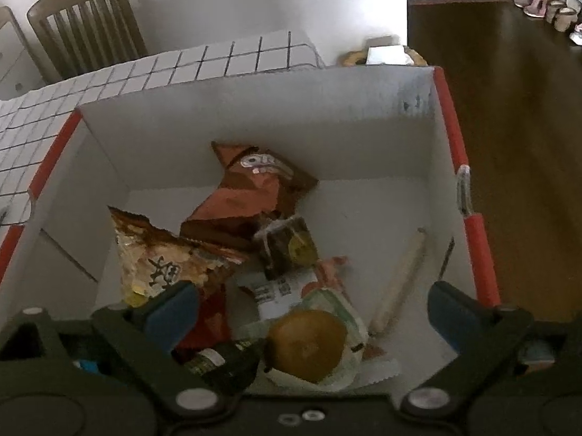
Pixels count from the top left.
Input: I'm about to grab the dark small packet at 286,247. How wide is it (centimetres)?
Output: Just about 3cm.
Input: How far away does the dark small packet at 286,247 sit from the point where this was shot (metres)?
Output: It's roughly 0.23m from the lens.
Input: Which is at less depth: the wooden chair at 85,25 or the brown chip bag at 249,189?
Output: The brown chip bag sits closer.
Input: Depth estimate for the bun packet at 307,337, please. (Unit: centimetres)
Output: Somewhere near 19cm.
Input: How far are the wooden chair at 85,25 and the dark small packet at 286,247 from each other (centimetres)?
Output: 123cm or so.
